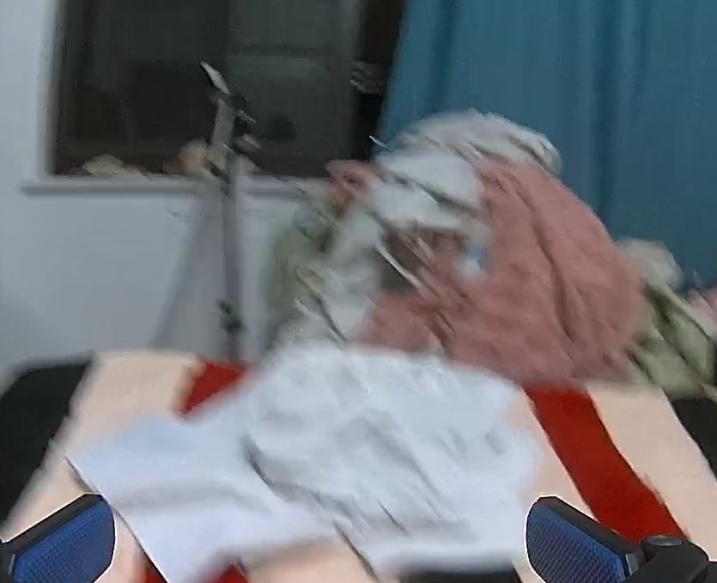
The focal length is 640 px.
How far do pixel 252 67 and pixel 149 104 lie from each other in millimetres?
328

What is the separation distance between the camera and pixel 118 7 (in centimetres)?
172.5

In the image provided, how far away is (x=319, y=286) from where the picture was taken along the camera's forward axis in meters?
1.456

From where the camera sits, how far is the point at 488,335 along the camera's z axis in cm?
123.7

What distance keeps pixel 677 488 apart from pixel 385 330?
2.715 ft

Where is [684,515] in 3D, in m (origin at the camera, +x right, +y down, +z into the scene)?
(0.321, 0.210, 0.537)

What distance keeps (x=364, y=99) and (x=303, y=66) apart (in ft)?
0.693

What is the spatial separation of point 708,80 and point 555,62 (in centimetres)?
59.1

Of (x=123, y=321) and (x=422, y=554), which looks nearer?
(x=422, y=554)

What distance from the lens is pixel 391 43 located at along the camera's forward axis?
1893 mm

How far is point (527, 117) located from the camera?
180.8cm

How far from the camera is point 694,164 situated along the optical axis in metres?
1.905

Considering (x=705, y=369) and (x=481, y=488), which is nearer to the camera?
(x=481, y=488)

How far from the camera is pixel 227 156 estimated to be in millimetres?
1462

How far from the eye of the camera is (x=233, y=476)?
0.493m

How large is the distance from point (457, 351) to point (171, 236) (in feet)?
3.069

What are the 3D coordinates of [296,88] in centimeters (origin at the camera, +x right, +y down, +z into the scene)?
(-18.1, -61.5, 186.5)

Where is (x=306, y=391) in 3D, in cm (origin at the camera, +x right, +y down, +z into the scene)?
(-4.6, 9.1, 57.4)

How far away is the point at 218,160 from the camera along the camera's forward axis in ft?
4.889

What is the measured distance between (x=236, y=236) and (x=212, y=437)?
1000 mm

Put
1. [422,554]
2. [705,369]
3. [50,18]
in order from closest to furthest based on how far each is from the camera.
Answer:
[422,554] → [705,369] → [50,18]

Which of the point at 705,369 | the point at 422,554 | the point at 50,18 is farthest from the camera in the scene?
the point at 50,18

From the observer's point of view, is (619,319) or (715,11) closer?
(619,319)
